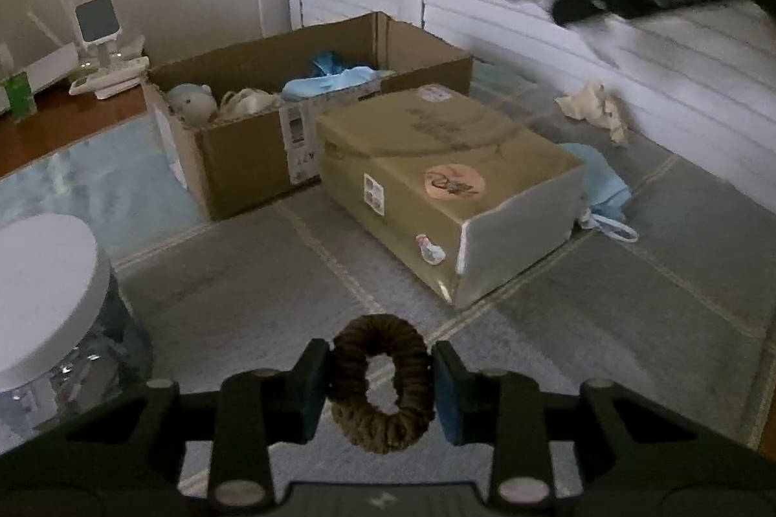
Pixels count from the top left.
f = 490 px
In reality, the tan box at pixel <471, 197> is 0.138 m wide.
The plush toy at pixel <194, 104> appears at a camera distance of 0.328 m.
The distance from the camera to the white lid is 0.160 m.
